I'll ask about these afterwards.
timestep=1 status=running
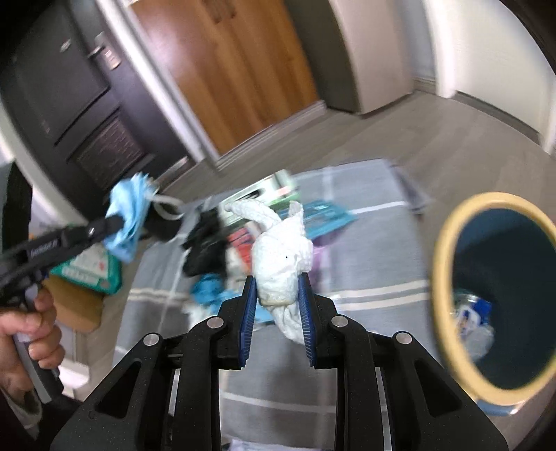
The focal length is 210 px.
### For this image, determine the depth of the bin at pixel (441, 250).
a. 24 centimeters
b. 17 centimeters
b

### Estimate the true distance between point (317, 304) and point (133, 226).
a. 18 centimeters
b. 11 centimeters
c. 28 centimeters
a

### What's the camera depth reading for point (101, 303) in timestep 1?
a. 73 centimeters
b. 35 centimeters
a

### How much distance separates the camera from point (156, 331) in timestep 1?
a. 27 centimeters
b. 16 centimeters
a

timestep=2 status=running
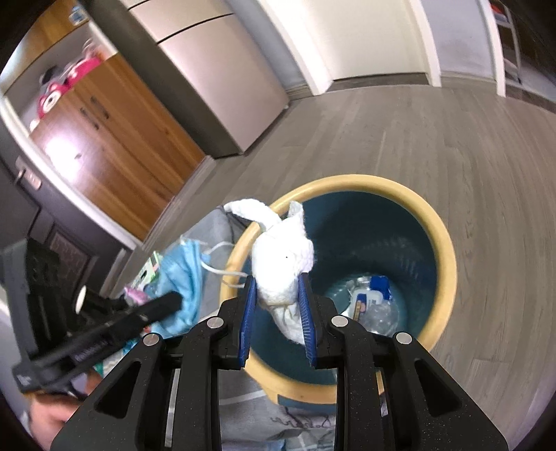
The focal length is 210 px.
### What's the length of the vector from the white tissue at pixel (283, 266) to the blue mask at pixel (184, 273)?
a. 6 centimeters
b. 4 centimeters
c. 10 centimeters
c

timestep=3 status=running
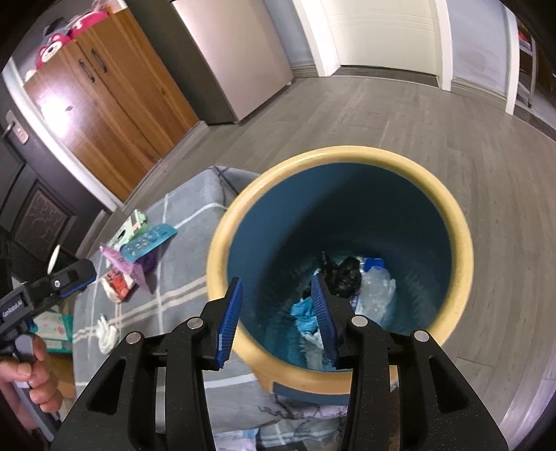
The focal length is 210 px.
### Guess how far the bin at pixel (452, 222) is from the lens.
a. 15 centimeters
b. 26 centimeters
a

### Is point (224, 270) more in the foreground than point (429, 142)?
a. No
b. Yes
b

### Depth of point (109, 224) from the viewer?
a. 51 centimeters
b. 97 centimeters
b

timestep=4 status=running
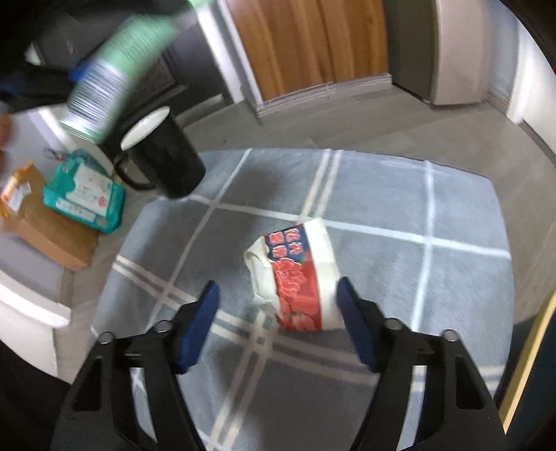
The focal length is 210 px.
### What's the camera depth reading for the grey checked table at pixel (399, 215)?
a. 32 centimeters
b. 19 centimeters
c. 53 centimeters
b

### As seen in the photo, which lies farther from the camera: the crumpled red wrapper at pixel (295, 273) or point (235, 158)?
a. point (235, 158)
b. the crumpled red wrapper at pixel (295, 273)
a

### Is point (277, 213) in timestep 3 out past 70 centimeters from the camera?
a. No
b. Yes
a

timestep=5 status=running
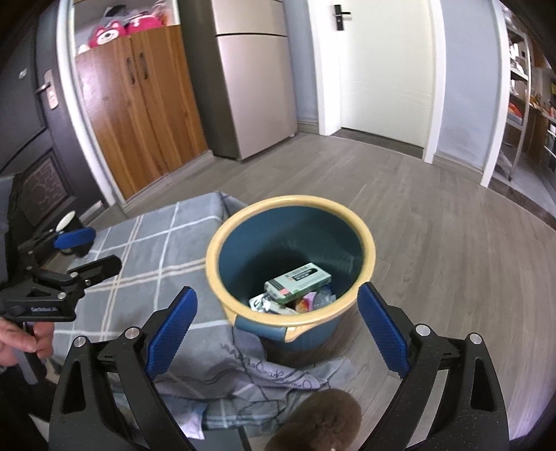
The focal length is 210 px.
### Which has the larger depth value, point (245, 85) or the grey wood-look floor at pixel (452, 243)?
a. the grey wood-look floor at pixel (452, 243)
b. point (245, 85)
b

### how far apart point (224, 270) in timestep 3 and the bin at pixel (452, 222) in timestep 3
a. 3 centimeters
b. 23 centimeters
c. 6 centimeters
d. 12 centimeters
b

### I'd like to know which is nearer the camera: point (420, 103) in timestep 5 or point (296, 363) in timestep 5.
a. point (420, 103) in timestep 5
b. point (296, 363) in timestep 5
b

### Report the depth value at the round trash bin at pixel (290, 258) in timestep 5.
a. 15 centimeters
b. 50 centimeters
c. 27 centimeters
b

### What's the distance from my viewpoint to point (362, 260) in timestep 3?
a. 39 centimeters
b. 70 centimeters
a

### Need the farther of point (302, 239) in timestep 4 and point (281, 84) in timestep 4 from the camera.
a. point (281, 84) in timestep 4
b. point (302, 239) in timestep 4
a

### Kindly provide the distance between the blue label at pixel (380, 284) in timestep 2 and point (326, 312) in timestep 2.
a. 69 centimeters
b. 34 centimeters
b

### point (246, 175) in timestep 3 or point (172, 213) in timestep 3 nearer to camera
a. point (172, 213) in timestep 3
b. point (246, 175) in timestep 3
a

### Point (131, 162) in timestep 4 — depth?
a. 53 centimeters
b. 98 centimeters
b

